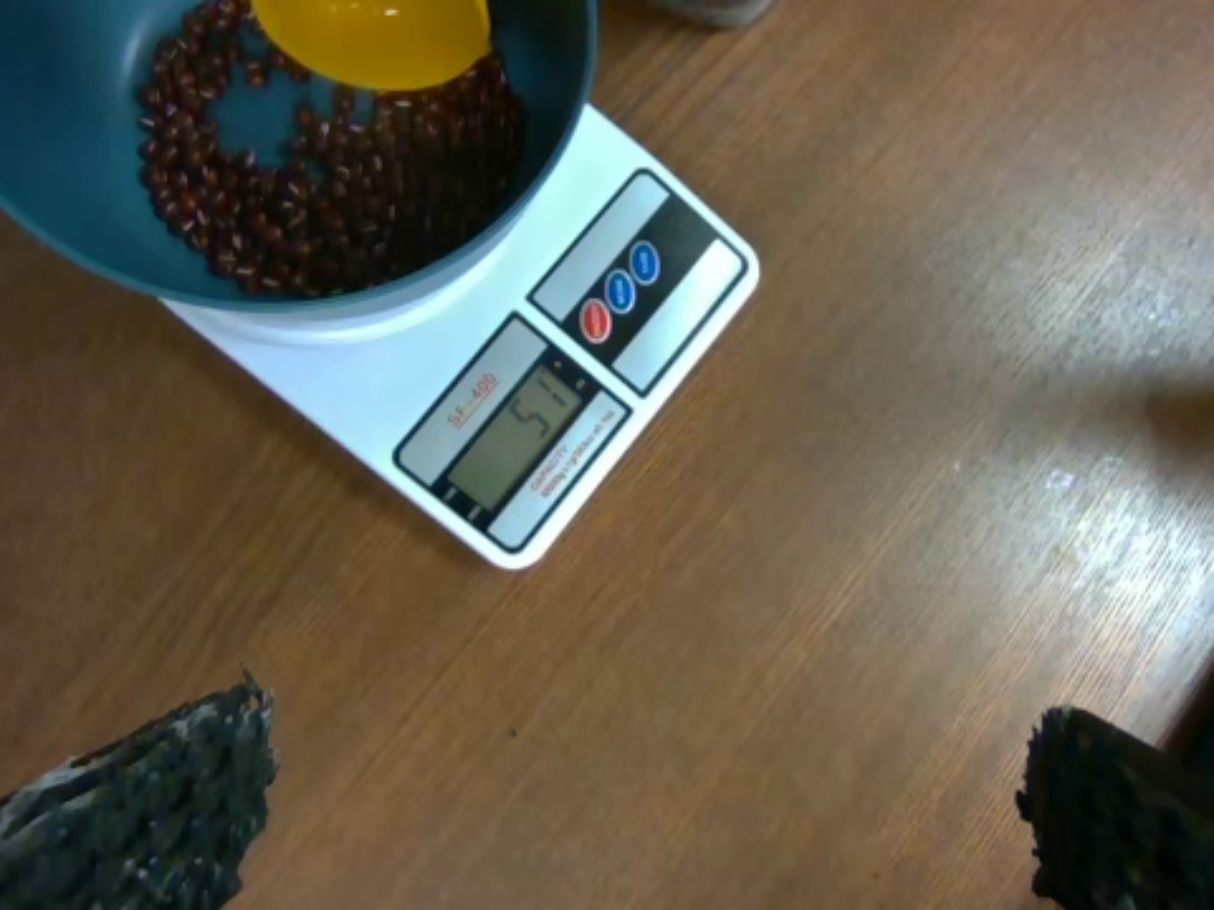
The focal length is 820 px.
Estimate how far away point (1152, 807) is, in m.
0.08
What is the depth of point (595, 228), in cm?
30.0
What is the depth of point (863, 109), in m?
0.34
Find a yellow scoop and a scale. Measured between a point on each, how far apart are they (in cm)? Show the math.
Yellow scoop: at (395, 46), depth ≈ 26.9 cm
Scale: at (486, 388), depth ≈ 28.8 cm
Difference in the image plane ≈ 11.4 cm
Depth difference = 28.8 - 26.9 = 1.9 cm
Distance = sqrt(difference in the image plane^2 + depth difference^2) = sqrt(11.4^2 + 1.9^2) = 11.6 cm
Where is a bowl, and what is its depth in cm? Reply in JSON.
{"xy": [31, 66], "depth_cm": 22.7}
